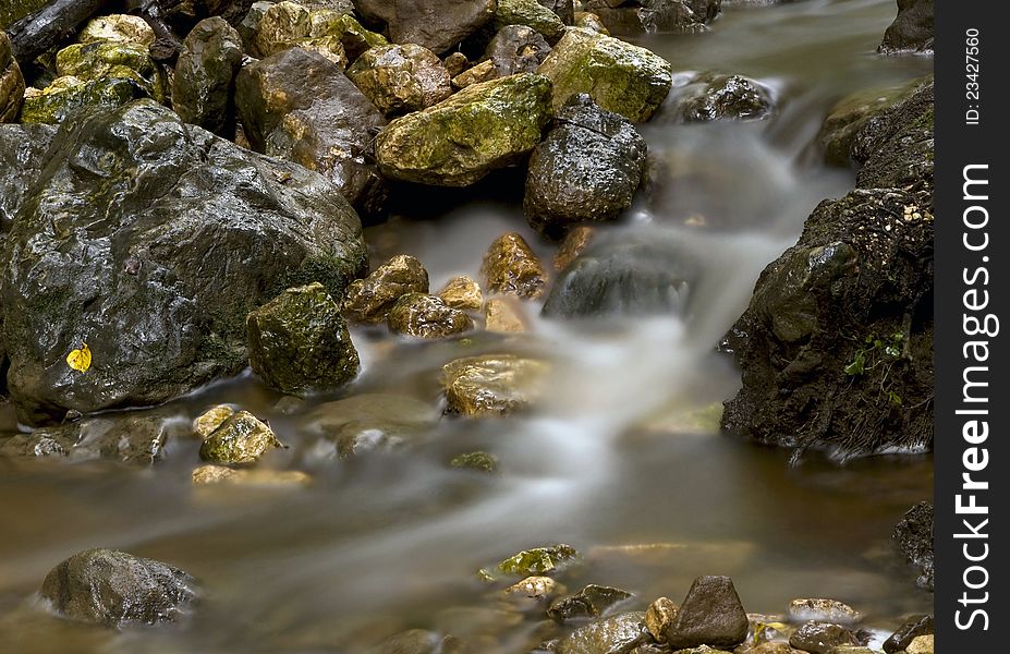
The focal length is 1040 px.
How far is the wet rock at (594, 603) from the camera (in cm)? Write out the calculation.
Endpoints: (548, 615), (631, 594)
Physical span ≈ 33.7 cm
Apparent span = √((631 − 548)² + (615 − 594)²) = 86 px
Depth = focal length × physical span ÷ apparent span = 1040 × 33.7 ÷ 86 = 407.5 cm
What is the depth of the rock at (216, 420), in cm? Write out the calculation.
Endpoints: (196, 434), (230, 404)
Physical span ≈ 27.8 cm
Apparent span = √((230 − 196)² + (434 − 404)²) = 45 px
Depth = focal length × physical span ÷ apparent span = 1040 × 27.8 ÷ 45 = 642.5 cm
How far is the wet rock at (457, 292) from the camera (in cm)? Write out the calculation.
Endpoints: (436, 295), (483, 295)
Physical span ≈ 35.4 cm
Apparent span = 483 − 436 = 47 px
Depth = focal length × physical span ÷ apparent span = 1040 × 35.4 ÷ 47 = 783.3 cm
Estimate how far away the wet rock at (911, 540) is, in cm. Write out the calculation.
Endpoints: (925, 500), (925, 589)
Physical span ≈ 36.3 cm
Apparent span = 589 − 500 = 89 px
Depth = focal length × physical span ÷ apparent span = 1040 × 36.3 ÷ 89 = 424.2 cm
